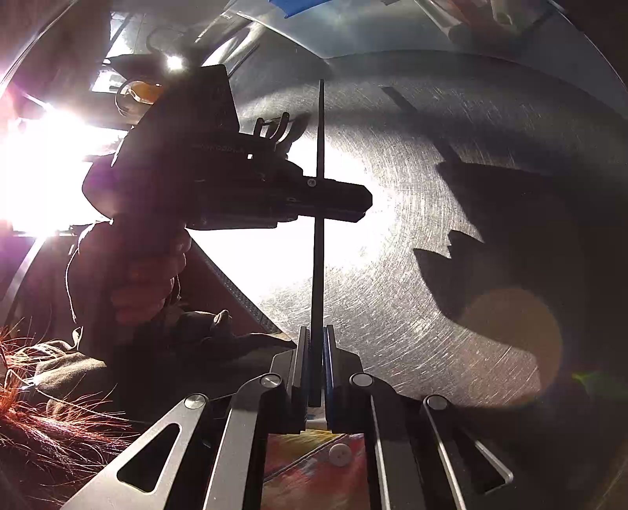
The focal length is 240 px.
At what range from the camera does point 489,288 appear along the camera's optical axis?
145mm

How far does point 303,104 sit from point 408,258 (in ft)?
0.815

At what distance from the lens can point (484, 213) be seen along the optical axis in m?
0.145

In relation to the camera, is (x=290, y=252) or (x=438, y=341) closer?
(x=438, y=341)

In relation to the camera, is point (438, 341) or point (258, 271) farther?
point (258, 271)

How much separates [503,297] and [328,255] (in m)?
0.174

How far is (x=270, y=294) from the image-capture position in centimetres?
32.4

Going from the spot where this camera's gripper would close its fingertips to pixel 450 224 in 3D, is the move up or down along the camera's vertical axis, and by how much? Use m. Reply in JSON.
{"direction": "up", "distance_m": 0.074}

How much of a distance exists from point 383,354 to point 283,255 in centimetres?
16.7

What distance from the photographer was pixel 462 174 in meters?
0.154

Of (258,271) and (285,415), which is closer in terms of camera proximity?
(285,415)

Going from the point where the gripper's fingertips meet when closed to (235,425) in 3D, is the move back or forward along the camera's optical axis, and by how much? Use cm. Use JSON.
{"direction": "back", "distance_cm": 7.1}

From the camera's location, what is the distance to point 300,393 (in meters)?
0.080

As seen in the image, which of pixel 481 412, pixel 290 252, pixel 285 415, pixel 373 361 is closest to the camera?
pixel 285 415

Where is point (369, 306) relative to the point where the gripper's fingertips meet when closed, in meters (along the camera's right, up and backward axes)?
(0.055, 0.004, -0.091)

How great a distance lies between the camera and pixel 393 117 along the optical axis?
19.0 centimetres

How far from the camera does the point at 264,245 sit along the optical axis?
32.9cm

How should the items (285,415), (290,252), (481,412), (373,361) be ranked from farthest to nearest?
(290,252) > (373,361) > (481,412) > (285,415)

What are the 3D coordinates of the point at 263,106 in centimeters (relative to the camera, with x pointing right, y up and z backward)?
(-7.8, 27.8, -33.2)

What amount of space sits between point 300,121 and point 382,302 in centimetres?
24.8

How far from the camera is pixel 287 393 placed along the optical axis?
0.260 feet

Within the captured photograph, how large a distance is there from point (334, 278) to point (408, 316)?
87 millimetres

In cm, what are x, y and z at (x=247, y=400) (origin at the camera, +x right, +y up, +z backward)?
(-2.0, -4.2, -6.9)

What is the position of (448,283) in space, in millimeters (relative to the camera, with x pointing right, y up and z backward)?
(110, -9, -169)

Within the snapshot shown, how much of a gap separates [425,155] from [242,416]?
0.718 feet

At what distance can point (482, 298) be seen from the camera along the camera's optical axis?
14.9 cm

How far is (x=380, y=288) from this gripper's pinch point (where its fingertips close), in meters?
0.106
